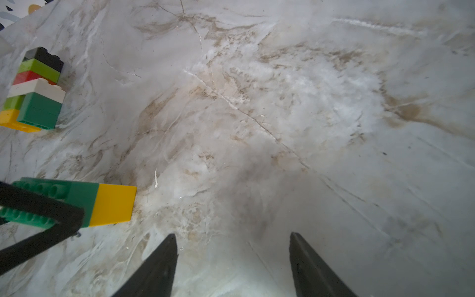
For a person standing opposite the camera and facing it, which side of the green brick at pixel (40, 66) is the yellow brick at pixel (116, 197) on from their point of view, right or left? left
If a background remover erased everything farther away than the nearer of the yellow brick at pixel (116, 197) and the green brick at pixel (40, 66), would the yellow brick at pixel (116, 197) survive? yes
If the yellow brick at pixel (116, 197) were pushed sideways toward the image's middle, would it go left or right? right
If the camera moved only as far as the green brick at pixel (40, 66) is away, would it still fall short of the yellow brick at pixel (116, 197)? no
Would a rightward sideways sweep of the gripper, in the camera's view, be the direction that could clip the green brick at pixel (40, 66)? no
